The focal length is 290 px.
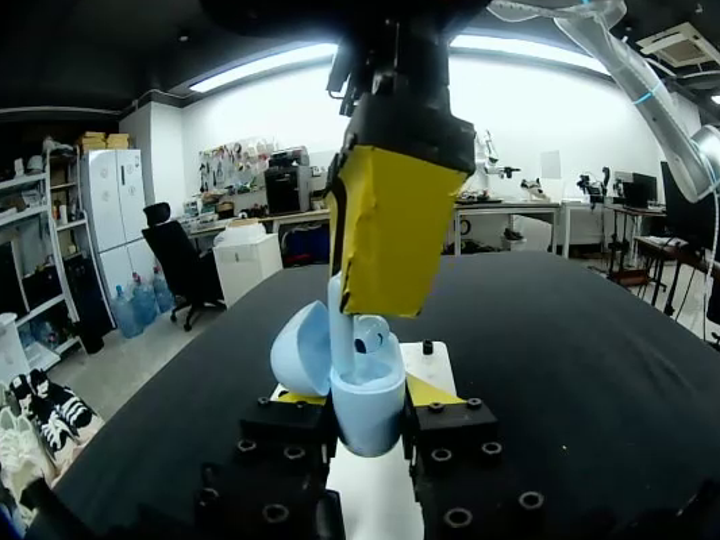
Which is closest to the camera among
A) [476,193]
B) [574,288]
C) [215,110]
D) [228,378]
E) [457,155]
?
[457,155]

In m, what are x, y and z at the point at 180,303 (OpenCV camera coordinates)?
(-1.935, 0.355, 2.617)

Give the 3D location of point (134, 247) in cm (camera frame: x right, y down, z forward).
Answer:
(-255.8, -24.5, 247.5)

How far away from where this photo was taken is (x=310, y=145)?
2926 mm

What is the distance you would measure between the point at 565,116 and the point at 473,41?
1.386 m

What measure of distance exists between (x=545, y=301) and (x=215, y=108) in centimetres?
401.0

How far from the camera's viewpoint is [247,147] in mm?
3004

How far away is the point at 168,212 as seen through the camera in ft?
5.934

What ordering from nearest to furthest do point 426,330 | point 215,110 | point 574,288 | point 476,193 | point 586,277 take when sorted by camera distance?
point 426,330, point 574,288, point 586,277, point 476,193, point 215,110

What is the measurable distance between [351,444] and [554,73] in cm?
395.8

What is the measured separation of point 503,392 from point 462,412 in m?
0.175

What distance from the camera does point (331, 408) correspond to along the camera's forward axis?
0.093 m

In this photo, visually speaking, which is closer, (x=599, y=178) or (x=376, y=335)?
(x=376, y=335)

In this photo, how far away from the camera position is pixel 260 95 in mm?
2846

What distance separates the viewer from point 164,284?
8.305 ft

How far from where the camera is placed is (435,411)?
0.256ft

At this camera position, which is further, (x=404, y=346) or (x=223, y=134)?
(x=223, y=134)

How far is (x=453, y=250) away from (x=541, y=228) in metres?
0.943

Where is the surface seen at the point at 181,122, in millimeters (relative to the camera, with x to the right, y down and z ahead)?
(-2529, -2054, 3029)

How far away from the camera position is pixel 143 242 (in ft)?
8.638

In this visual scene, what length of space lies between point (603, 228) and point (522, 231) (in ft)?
3.905

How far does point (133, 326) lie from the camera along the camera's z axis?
2.004 meters

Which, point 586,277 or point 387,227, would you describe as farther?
point 586,277
